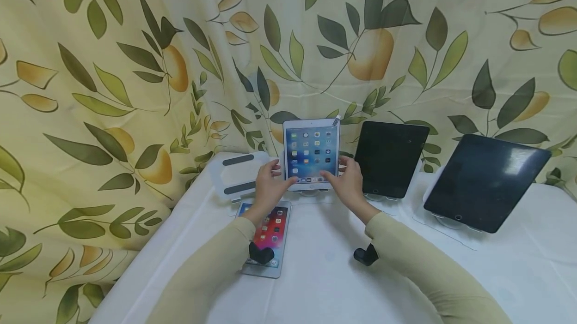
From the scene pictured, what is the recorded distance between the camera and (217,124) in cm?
72.1

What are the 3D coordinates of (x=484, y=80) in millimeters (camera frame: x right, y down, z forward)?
(393, -183, 461)

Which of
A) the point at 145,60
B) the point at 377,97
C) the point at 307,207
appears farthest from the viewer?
the point at 307,207

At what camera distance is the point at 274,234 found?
20.19 inches

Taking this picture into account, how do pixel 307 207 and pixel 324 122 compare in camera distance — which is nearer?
pixel 324 122

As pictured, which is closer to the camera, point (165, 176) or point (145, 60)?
point (145, 60)

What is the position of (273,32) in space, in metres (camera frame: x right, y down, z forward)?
(-0.032, -0.305, 0.470)

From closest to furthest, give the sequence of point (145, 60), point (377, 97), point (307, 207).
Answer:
1. point (145, 60)
2. point (377, 97)
3. point (307, 207)

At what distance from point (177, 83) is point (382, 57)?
0.470 metres

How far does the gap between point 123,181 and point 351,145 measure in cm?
58.1

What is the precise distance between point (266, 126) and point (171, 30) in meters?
0.341

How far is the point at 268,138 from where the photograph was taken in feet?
2.289

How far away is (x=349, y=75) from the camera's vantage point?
1.690 feet

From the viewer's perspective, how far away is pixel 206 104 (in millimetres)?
672

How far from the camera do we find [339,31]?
0.449m

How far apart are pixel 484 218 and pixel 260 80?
0.610 m

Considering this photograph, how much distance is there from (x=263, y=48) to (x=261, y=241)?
0.489m

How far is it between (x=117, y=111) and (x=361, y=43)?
524mm

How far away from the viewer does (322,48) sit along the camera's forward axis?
47.8 centimetres

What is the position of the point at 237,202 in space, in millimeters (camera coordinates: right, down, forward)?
(-134, 119, 575)

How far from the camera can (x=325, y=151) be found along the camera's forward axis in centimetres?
54.5

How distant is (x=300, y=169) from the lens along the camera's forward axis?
0.560 meters

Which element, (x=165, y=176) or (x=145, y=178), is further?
(x=165, y=176)
